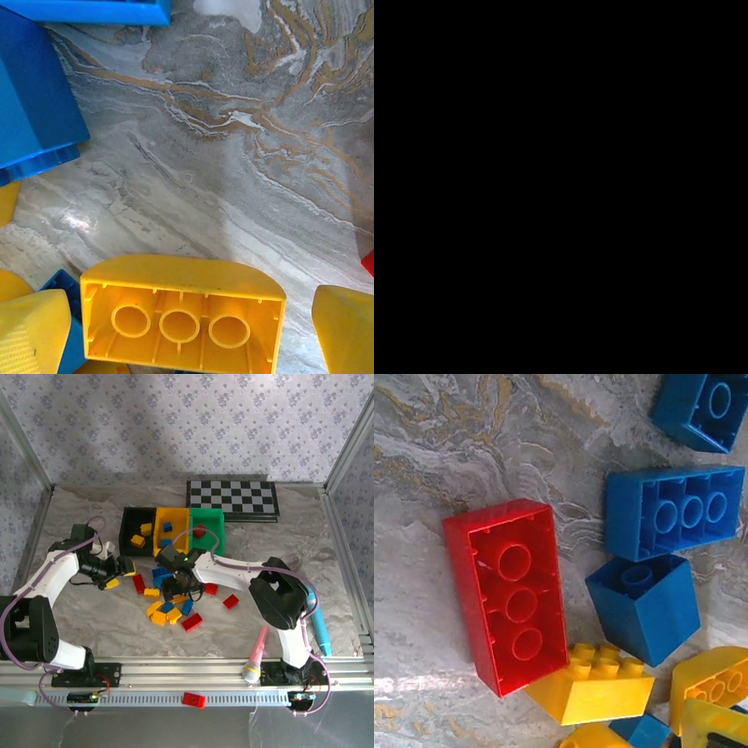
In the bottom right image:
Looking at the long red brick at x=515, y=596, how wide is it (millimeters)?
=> About 36 mm, judging by the image.
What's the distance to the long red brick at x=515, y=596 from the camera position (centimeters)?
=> The camera is 15.8 cm from the long red brick at x=515, y=596.
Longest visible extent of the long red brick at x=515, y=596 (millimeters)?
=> About 66 mm, I think.
